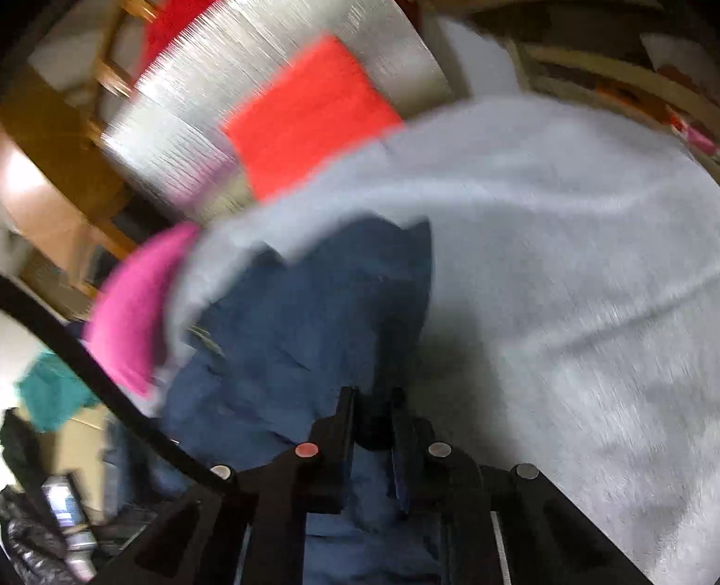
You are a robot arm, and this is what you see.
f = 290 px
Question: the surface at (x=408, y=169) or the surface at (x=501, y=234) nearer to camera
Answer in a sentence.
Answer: The surface at (x=501, y=234) is closer to the camera.

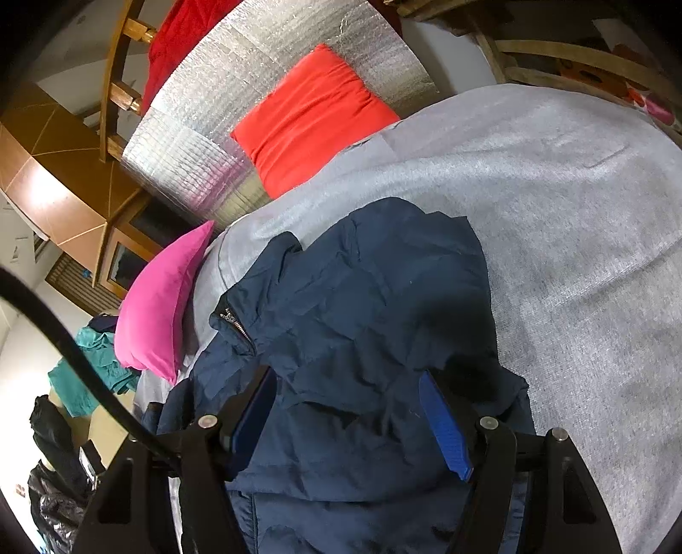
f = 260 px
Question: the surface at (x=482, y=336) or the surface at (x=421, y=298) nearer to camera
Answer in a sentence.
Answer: The surface at (x=482, y=336) is closer to the camera.

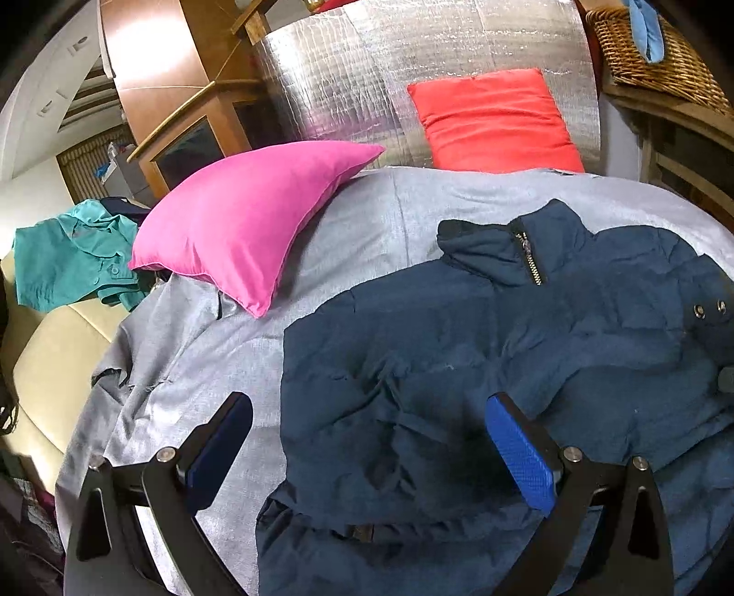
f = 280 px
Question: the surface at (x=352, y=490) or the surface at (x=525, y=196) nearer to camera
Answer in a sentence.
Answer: The surface at (x=352, y=490) is closer to the camera.

